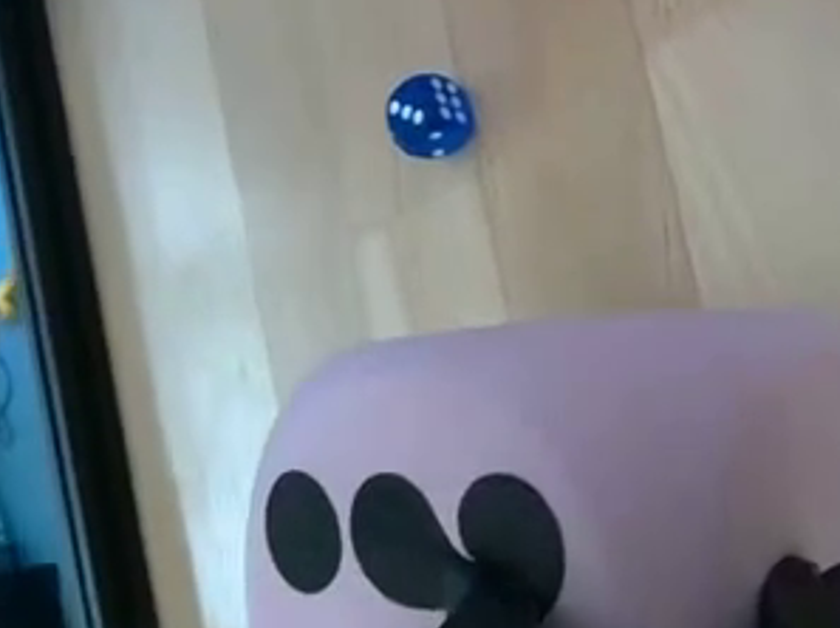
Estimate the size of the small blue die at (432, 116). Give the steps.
Real size: about 1.7 cm
Edge pixels: (432, 74), (432, 157)
Apparent size = 157 - 74 = 83 px
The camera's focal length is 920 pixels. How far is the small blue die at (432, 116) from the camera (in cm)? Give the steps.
Distance = focal length * real size / apparent size = 920 * 1.7 / 83 = 18.8 cm
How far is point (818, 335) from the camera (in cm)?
11.6
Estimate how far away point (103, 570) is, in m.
0.302
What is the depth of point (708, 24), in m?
0.157
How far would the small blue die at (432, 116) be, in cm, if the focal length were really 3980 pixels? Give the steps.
Distance = focal length * real size / apparent size = 3980 * 1.7 / 83 = 81.5 cm
